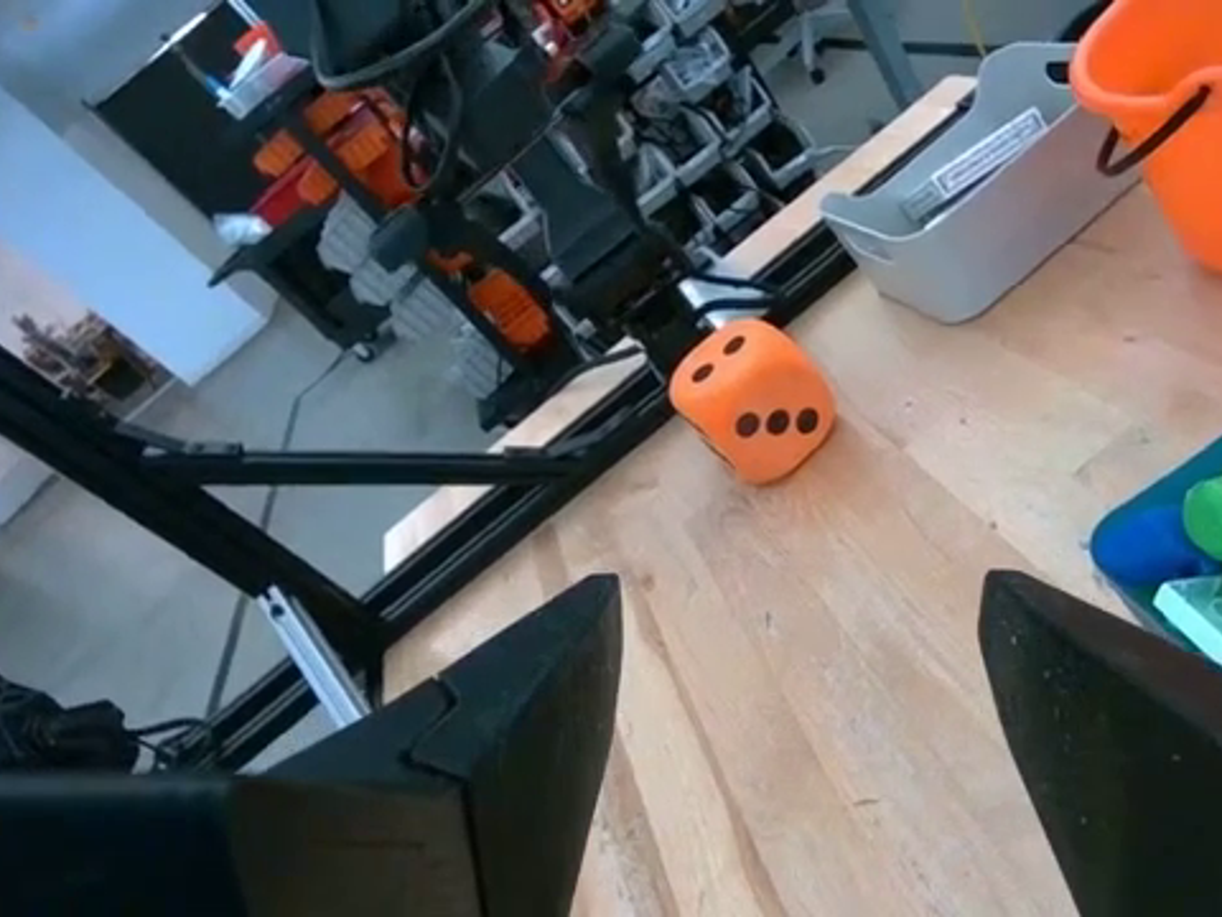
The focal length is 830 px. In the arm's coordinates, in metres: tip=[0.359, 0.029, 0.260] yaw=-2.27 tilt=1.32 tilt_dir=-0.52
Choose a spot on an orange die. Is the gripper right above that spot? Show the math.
Orange die: pixel (752, 396)
Going straight down, the gripper lands: below the picture
Offset right in the picture ≈ -0.109 m
Offset up in the picture ≈ 0.355 m
Picture right, in the arm's axes = (cos(yaw), sin(yaw)) = (cos(-2.27), sin(-2.27)) = (-0.644, -0.765)
Picture up, in the arm's axes = (-sin(yaw), cos(yaw)) = (0.765, -0.644)
Move = offset right × picture right + offset up × picture up = -0.109 × (-0.644, -0.765) + 0.355 × (0.765, -0.644) = (0.342, -0.145) m
Goal = tip + move = (0.359, 0.029) + (0.342, -0.145) = (0.701, -0.116) m
Distance to move = √(0.342² + (-0.145)²) = 0.371 m
Lined up (within 0.02 m)? 0.371 ≥ 0.02, so no
